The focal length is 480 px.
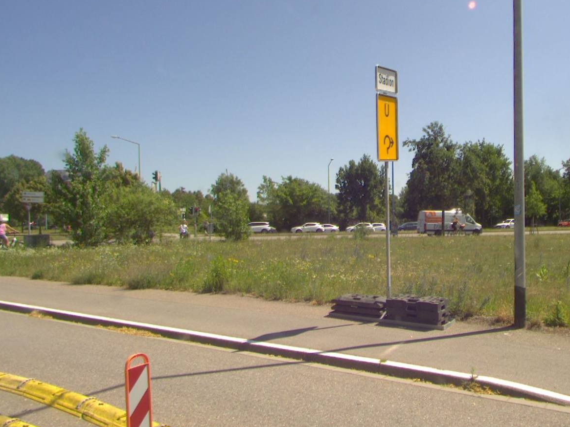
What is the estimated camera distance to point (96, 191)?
26.7m

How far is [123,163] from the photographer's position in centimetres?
7763

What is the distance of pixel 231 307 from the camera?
8534 mm

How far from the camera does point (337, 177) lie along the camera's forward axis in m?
70.0

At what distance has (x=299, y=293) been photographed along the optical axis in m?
9.01

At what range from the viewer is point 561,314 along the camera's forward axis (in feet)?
19.5

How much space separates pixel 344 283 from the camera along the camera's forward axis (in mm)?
9392

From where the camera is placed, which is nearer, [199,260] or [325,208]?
[199,260]

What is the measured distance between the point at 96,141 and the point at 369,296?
21305 millimetres

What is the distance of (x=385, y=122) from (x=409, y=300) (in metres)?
2.47

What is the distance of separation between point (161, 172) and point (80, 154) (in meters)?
19.4

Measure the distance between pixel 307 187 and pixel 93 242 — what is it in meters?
45.5

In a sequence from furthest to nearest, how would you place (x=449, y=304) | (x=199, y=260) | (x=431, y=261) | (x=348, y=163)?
(x=348, y=163), (x=431, y=261), (x=199, y=260), (x=449, y=304)

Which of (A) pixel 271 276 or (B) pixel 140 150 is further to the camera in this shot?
(B) pixel 140 150

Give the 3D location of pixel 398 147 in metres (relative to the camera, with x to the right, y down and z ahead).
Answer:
(1.70, -0.95, 7.05)

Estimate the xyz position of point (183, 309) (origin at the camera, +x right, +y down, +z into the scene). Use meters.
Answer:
(-1.69, 1.59, 8.55)

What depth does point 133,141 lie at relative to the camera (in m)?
53.9

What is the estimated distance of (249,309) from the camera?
27.0 ft

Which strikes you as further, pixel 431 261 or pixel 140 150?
pixel 140 150

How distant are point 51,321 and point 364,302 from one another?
5.25 m

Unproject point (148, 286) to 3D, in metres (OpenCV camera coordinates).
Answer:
(-2.98, 1.58, 11.31)

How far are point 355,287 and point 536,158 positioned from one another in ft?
250

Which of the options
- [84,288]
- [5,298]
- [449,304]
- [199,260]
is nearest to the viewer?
[449,304]
